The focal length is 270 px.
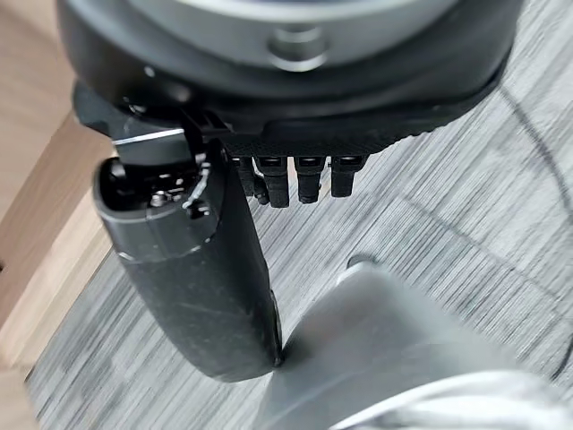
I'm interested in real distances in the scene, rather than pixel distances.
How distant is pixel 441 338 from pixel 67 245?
0.81 metres

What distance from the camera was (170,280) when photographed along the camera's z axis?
0.07 metres

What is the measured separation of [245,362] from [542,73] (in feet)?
2.16

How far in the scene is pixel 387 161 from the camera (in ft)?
1.72

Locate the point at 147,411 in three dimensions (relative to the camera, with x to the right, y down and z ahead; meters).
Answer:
(-0.313, 0.424, 0.607)

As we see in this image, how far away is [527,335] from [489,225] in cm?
18.2

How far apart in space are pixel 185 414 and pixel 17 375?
1.581 feet

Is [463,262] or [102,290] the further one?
[102,290]

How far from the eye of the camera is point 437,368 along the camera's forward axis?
0.09m

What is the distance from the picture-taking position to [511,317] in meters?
0.44

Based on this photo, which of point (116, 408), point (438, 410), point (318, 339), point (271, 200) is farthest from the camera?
point (116, 408)

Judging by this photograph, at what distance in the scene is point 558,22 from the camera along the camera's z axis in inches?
18.31

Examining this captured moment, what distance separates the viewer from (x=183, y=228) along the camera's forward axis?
0.190 feet

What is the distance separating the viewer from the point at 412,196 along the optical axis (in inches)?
19.77

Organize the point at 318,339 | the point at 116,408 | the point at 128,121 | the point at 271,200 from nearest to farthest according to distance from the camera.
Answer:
the point at 128,121 < the point at 318,339 < the point at 271,200 < the point at 116,408

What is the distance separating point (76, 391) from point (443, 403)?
0.90 metres

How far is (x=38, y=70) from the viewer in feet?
1.87

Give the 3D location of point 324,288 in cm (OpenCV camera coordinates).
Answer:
(7.5, 13.0, 53.3)

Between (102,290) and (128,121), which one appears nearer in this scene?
(128,121)

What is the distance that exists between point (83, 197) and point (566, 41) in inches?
40.42

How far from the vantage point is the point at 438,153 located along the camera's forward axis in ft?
1.63

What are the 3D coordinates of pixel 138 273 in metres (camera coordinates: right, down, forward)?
(-0.035, 0.012, 0.064)

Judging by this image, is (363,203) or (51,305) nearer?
(363,203)
